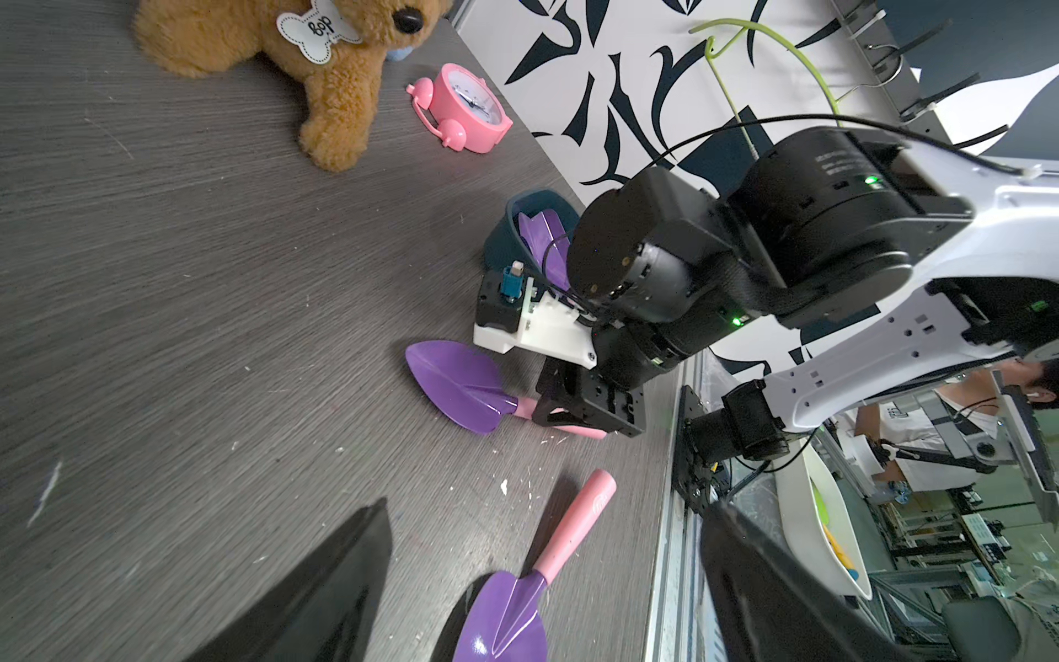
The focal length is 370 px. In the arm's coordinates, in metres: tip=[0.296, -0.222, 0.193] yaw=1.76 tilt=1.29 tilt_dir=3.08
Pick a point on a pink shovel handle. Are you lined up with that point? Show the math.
Pink shovel handle: at (582, 513)
Where the gripper would land if lowered straight down: (322, 599)
Offset right in the image ≈ 0.180 m
Offset up in the image ≈ 0.065 m
Image right, in the arm's axes = (cos(yaw), sin(yaw)) = (cos(1.76), sin(1.76)) = (-0.188, 0.982)
Image up, in the arm's axes = (-sin(yaw), cos(yaw)) = (-0.982, -0.188)
Move = offset right * image right + offset up * image up = 0.180 * (-0.188, 0.982) + 0.065 * (-0.982, -0.188) = (-0.098, 0.165) m
Goal = tip + move = (0.296, -0.222) + (-0.098, 0.165) = (0.198, -0.057) m
Length of the move = sqrt((-0.098)^2 + 0.165^2) = 0.192 m
Lined up (within 0.02 m)? 0.192 >= 0.02, so no
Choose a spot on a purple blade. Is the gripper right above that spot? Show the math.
Purple blade: at (502, 633)
Where the gripper would land if lowered straight down: (322, 599)
Offset right in the image ≈ 0.119 m
Offset up in the image ≈ -0.010 m
Image right, in the arm's axes = (cos(yaw), sin(yaw)) = (cos(1.76), sin(1.76)) = (-0.188, 0.982)
Image up, in the arm's axes = (-sin(yaw), cos(yaw)) = (-0.982, -0.188)
Move = offset right * image right + offset up * image up = 0.119 * (-0.188, 0.982) + (-0.010) * (-0.982, -0.188) = (-0.013, 0.119) m
Goal = tip + move = (0.296, -0.222) + (-0.013, 0.119) = (0.283, -0.103) m
Length of the move = sqrt((-0.013)^2 + 0.119^2) = 0.120 m
Lined up (within 0.02 m)? 0.120 >= 0.02, so no
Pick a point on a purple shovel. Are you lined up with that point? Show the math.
Purple shovel: at (458, 375)
Where the gripper would land if lowered straight down: (322, 599)
Offset right in the image ≈ 0.050 m
Offset up in the image ≈ 0.144 m
Image right, in the arm's axes = (cos(yaw), sin(yaw)) = (cos(1.76), sin(1.76)) = (-0.188, 0.982)
Image up, in the arm's axes = (-sin(yaw), cos(yaw)) = (-0.982, -0.188)
Move = offset right * image right + offset up * image up = 0.050 * (-0.188, 0.982) + 0.144 * (-0.982, -0.188) = (-0.151, 0.022) m
Goal = tip + move = (0.296, -0.222) + (-0.151, 0.022) = (0.145, -0.200) m
Length of the move = sqrt((-0.151)^2 + 0.022^2) = 0.153 m
Lined up (within 0.02 m)? 0.153 >= 0.02, so no
